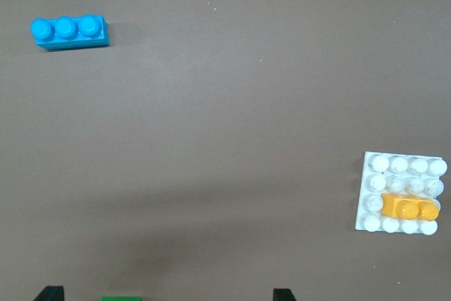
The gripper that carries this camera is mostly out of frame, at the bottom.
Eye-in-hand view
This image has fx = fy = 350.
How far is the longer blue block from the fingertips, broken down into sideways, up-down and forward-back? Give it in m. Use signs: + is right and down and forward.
(-0.140, -0.209, 0.331)

